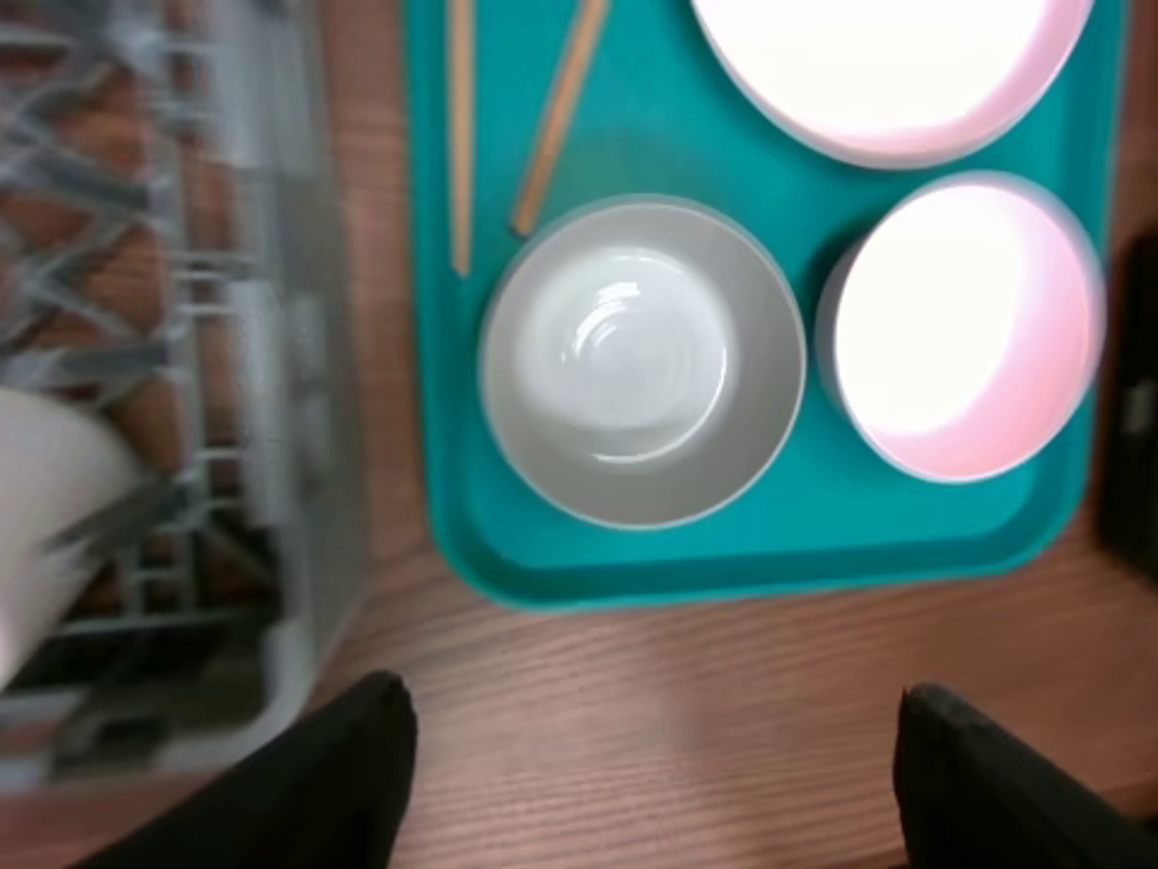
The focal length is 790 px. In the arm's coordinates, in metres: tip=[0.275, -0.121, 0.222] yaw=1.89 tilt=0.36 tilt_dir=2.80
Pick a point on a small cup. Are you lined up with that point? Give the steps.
Small cup: pixel (6, 467)
Spot straight below the gripper: (528, 430)
Error right in the picture ≈ -0.153 m
Error up in the picture ≈ 0.001 m
Picture right, in the arm's axes = (cos(yaw), sin(yaw)) = (cos(1.89), sin(1.89)) = (-0.314, 0.949)
Picture up, in the arm's axes = (-sin(yaw), cos(yaw)) = (-0.949, -0.314)
Move = error right * picture right + error up * picture up = -0.153 * (-0.314, 0.949) + 0.001 * (-0.949, -0.314) = (0.047, -0.146) m
New position = tip + move = (0.275, -0.121) + (0.047, -0.146) = (0.322, -0.267) m
Length of the move = sqrt(0.047^2 + (-0.146)^2) = 0.153 m
Lined up (within 0.02 m)? 0.153 >= 0.02, so no
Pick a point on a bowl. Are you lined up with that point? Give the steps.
Bowl: pixel (642, 348)
Spot straight below the gripper: (528, 430)
Error right in the picture ≈ 0.049 m
Error up in the picture ≈ 0.030 m
Picture right, in the arm's axes = (cos(yaw), sin(yaw)) = (cos(1.89), sin(1.89)) = (-0.314, 0.949)
Picture up, in the arm's axes = (-sin(yaw), cos(yaw)) = (-0.949, -0.314)
Move = error right * picture right + error up * picture up = 0.049 * (-0.314, 0.949) + 0.030 * (-0.949, -0.314) = (-0.044, 0.037) m
New position = tip + move = (0.275, -0.121) + (-0.044, 0.037) = (0.231, -0.084) m
Length of the move = sqrt((-0.044)^2 + 0.037^2) = 0.057 m
Lined up (within 0.02 m)? 0.057 >= 0.02, so no
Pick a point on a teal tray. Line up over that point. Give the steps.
Teal tray: pixel (835, 527)
Spot straight below the gripper: (528, 430)
Error right in the picture ≈ 0.142 m
Error up in the picture ≈ -0.053 m
Picture right, in the arm's axes = (cos(yaw), sin(yaw)) = (cos(1.89), sin(1.89)) = (-0.314, 0.949)
Picture up, in the arm's axes = (-sin(yaw), cos(yaw)) = (-0.949, -0.314)
Move = error right * picture right + error up * picture up = 0.142 * (-0.314, 0.949) + (-0.053) * (-0.949, -0.314) = (0.006, 0.151) m
New position = tip + move = (0.275, -0.121) + (0.006, 0.151) = (0.281, 0.030) m
Length of the move = sqrt(0.006^2 + 0.151^2) = 0.151 m
Lined up before the move (within 0.02 m)? 0.151 >= 0.02, so no
